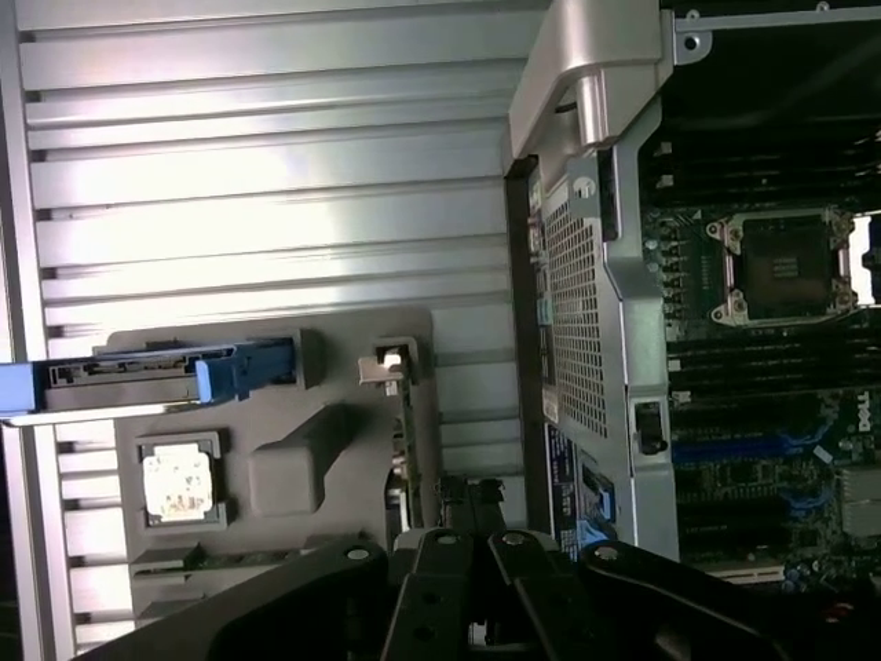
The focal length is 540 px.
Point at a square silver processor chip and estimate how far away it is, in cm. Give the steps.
Position in the image: (179, 485)
Opposite edges: (175, 445), (181, 520)
Size in pixels = sqrt((181 - 175)**2 + (520 - 445)**2) = 75 px
True size ~ 4.9 cm
Depth = focal length * true size / size in pixels = 540 * 4.9 / 75 = 35.3 cm
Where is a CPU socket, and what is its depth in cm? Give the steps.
Position in the image: (788, 260)
Opposite edges: (725, 270), (848, 264)
Size in pixels = sqrt((848 - 725)**2 + (270 - 264)**2) = 123 px
True size ~ 8.1 cm
Depth = focal length * true size / size in pixels = 540 * 8.1 / 123 = 35.6 cm
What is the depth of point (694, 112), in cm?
33.0
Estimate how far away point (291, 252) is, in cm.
36.8
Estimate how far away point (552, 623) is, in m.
0.077
